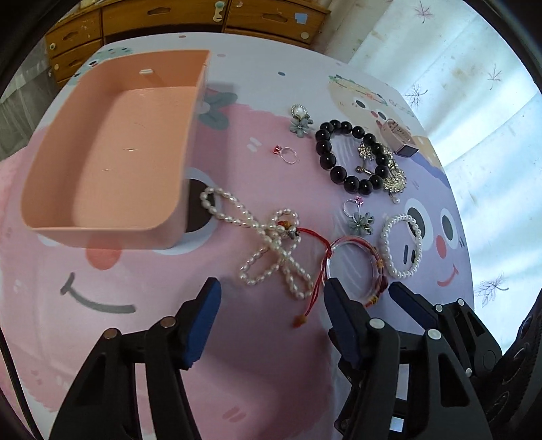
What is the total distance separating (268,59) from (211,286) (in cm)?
31.0

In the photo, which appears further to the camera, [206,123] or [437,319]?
[206,123]

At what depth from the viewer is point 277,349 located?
0.127 meters

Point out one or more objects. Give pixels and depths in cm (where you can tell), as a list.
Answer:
- empty peach tray (111, 152): 13.0 cm
- black bead bracelet (352, 156)
- pearl necklace (271, 250)
- white pearl bracelet (402, 247)
- red cord bracelet (355, 267)

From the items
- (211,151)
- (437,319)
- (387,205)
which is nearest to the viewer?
(437,319)

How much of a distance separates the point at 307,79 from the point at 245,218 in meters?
0.237

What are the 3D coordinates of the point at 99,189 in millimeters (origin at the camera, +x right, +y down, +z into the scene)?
(-133, -32, 120)

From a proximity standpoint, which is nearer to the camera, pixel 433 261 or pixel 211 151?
pixel 211 151

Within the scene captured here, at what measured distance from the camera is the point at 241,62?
0.213 metres

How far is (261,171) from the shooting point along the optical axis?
0.165 metres

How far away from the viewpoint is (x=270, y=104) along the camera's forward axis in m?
0.196

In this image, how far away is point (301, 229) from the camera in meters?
0.159

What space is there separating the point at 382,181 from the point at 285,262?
14.0cm

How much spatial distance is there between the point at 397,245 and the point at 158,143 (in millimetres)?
246

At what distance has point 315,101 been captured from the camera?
22.2 centimetres

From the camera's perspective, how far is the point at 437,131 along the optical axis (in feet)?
0.972

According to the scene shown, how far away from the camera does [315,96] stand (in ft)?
0.740

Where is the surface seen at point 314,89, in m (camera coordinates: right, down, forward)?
(0.060, -0.190, 0.232)
